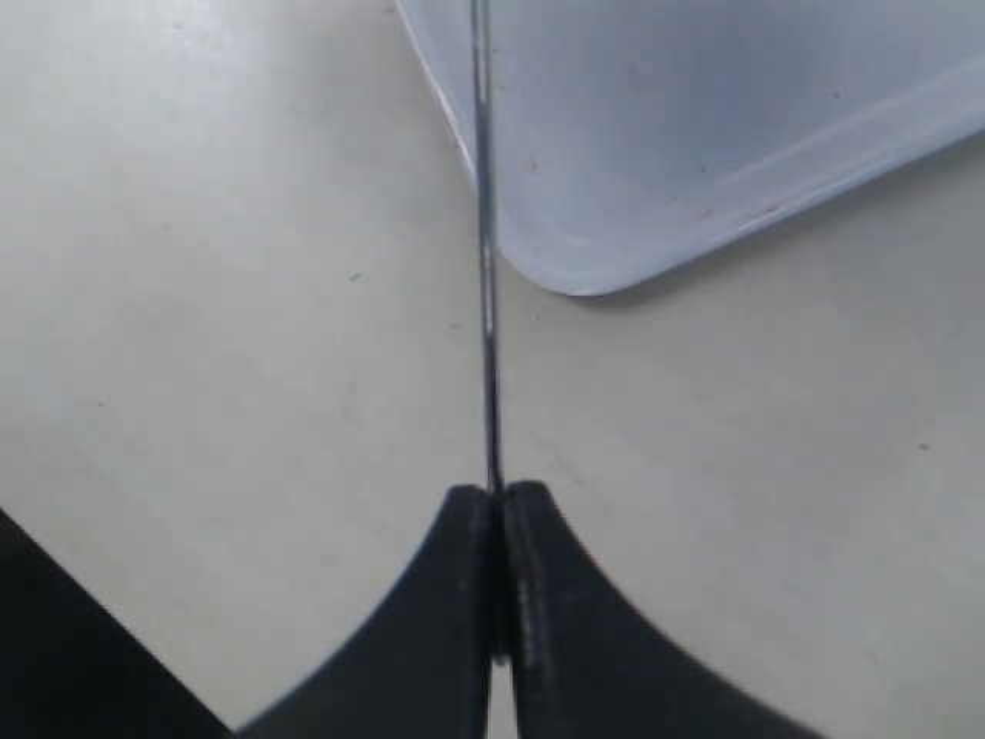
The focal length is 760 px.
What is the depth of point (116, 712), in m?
0.291
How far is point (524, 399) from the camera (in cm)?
24.0
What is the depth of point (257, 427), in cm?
27.0
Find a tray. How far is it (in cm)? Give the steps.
Pixel: (668, 127)
Opposite edges: (497, 147), (936, 147)
Size in pixels = 936 − 497 = 439 px
Real size ≈ 12.1 cm
Distance from the camera = focal length × real size / size in pixels = 760 × 12.1 / 439 = 20.9 cm
